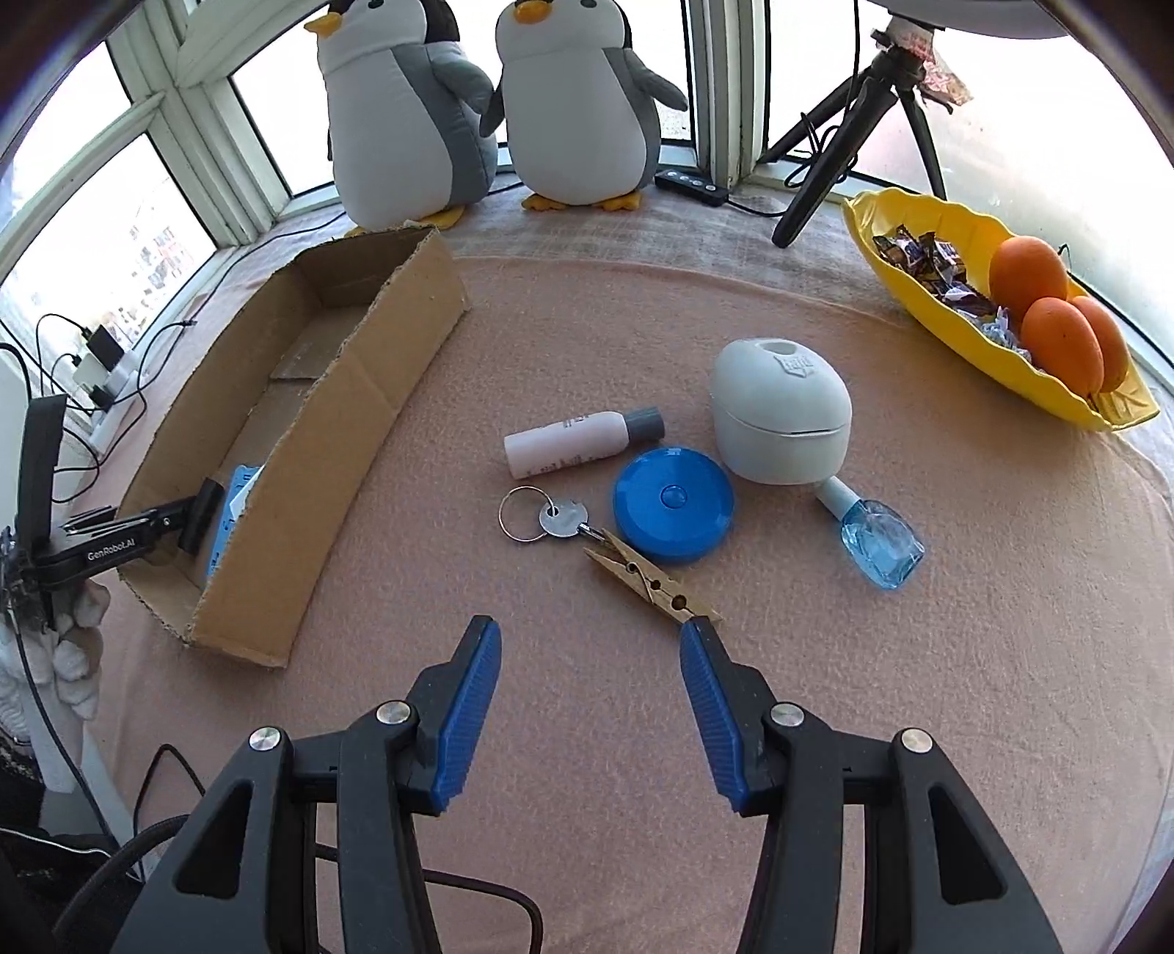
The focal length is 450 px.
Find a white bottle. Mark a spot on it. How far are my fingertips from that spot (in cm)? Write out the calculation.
Where the fingertips would meet: pixel (592, 634), depth: about 12.9 cm
White bottle: pixel (572, 442), depth: about 19.5 cm
Forward = object depth - fingertip depth = 19.5 - 12.9 = 6.6 cm
Right of the fingertips: about -0.8 cm
Down from the fingertips: about -6.6 cm
Straight-line distance = sqrt(forward^2 + right^2 + down^2) = sqrt(6.6^2 + (-0.8)^2 + (-6.6)^2) = 9.4 cm
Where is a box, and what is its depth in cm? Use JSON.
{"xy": [405, 289], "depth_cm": 20.4}
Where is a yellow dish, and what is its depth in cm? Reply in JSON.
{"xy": [874, 213], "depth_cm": 22.4}
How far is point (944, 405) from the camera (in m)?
0.194
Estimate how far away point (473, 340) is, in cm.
25.8
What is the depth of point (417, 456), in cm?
22.5
